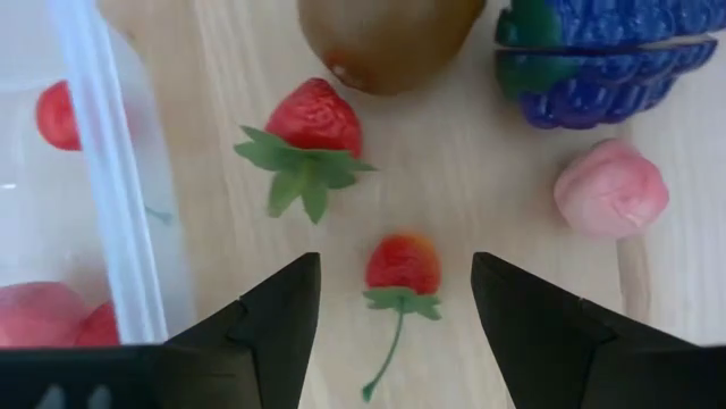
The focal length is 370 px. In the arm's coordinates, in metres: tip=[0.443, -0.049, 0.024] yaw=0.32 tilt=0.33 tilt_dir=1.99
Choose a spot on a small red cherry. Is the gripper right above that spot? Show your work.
Small red cherry: pixel (404, 264)
Where the gripper would land: (398, 265)
Error right in the image ≈ 0.002 m
Error up in the image ≈ 0.000 m
Image right, in the arm's axes = (cos(yaw), sin(yaw)) = (cos(0.32), sin(0.32)) = (0.949, 0.315)
Image up, in the arm's axes = (-sin(yaw), cos(yaw)) = (-0.315, 0.949)
Move = error right × image right + error up × image up = 0.002 × (0.949, 0.315) + 0.000 × (-0.315, 0.949) = (0.002, 0.001) m
New position = tip + move = (0.443, -0.049) + (0.002, 0.001) = (0.445, -0.048) m
Length of the move = √(0.002² + 0.001²) = 0.002 m
Lined up (within 0.02 m)? 0.002 < 0.02, so yes
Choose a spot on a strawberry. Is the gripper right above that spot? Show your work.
Strawberry: pixel (312, 128)
Where the gripper would land: (398, 265)
Error right in the image ≈ -0.025 m
Error up in the image ≈ 0.042 m
Image right, in the arm's axes = (cos(yaw), sin(yaw)) = (cos(0.32), sin(0.32)) = (0.949, 0.315)
Image up, in the arm's axes = (-sin(yaw), cos(yaw)) = (-0.315, 0.949)
Move = error right × image right + error up × image up = -0.025 × (0.949, 0.315) + 0.042 × (-0.315, 0.949) = (-0.037, 0.032) m
New position = tip + move = (0.443, -0.049) + (-0.037, 0.032) = (0.406, -0.017) m
Length of the move = √((-0.037)² + 0.032²) = 0.049 m
Lined up (within 0.02 m)? 0.049 ≥ 0.02, so no
